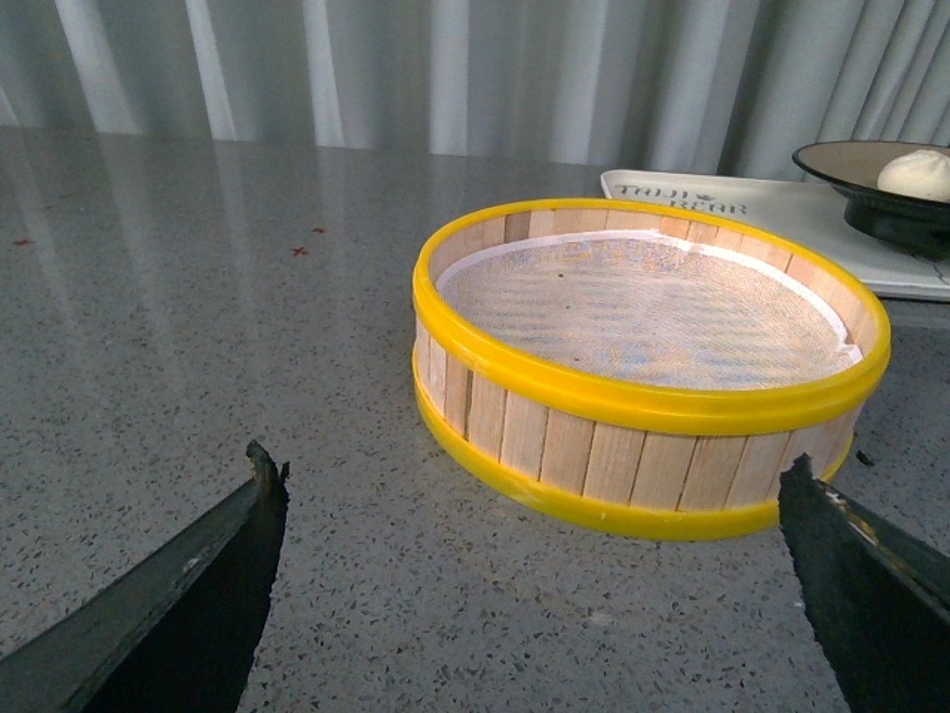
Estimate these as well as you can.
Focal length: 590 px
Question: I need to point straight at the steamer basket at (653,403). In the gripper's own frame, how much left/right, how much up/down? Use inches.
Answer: right: 2.0 in and down: 1.6 in

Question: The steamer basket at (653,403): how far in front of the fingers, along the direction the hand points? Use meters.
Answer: 0.089 m

